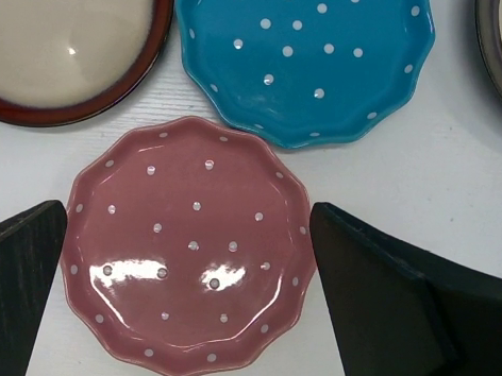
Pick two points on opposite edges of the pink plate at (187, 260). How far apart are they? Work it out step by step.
Physical size ≈ 19.2 cm
Edge pixels: (166, 123), (209, 372)
Size in pixels = √((209 - 166)² + (372 - 123)²) = 253 px
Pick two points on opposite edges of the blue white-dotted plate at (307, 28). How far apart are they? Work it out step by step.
Physical size ≈ 19.1 cm
Edge pixels: (181, 34), (429, 7)
Size in pixels = √((429 - 181)² + (34 - 7)²) = 249 px
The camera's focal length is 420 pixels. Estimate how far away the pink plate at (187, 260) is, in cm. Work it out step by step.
Depth = focal length × physical size / size in pixels = 420 × 19.2 / 253 = 31.9 cm
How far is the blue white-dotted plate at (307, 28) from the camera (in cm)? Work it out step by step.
Depth = focal length × physical size / size in pixels = 420 × 19.1 / 249 = 32.2 cm
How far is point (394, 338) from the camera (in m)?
0.087
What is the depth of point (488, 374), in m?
0.061
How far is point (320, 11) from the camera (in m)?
0.329
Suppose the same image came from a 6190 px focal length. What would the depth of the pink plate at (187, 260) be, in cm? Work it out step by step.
Depth = focal length × physical size / size in pixels = 6190 × 19.2 / 253 = 469.8 cm
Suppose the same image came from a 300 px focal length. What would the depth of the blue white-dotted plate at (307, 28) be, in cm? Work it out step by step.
Depth = focal length × physical size / size in pixels = 300 × 19.1 / 249 = 23.0 cm
